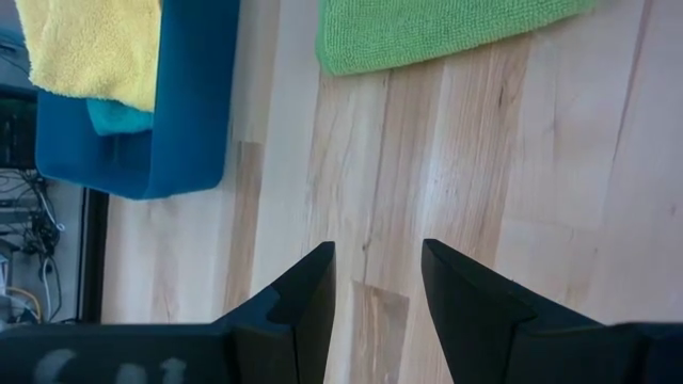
Side of the yellow towel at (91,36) with respect to the end effector: left or right?
Answer: left
Measure the sideways offset of the teal cloth at (117,118) from the jaws. A rough figure will do.
Answer: left by 227 mm
How far in front of the tool tip does the teal cloth at (117,118) sit along the gripper's pointing direction, ignoring sideways offset? A rough figure will do.
Answer: roughly 234 mm
